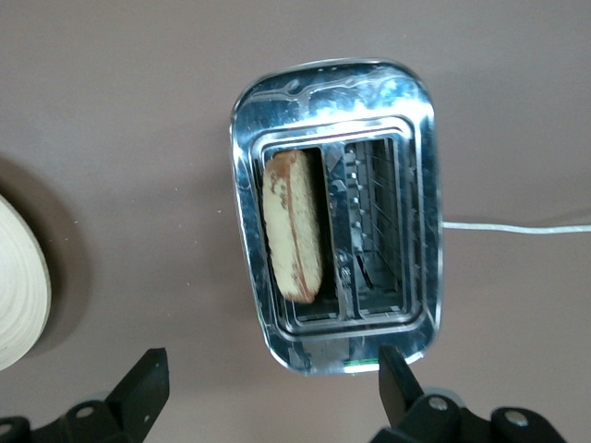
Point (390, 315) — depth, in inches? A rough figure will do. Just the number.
12

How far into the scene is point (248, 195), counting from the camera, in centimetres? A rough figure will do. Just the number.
27

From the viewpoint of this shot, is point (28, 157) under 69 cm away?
yes

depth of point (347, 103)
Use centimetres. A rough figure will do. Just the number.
25

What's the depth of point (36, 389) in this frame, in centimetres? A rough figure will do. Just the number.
53

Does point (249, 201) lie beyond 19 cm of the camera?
yes

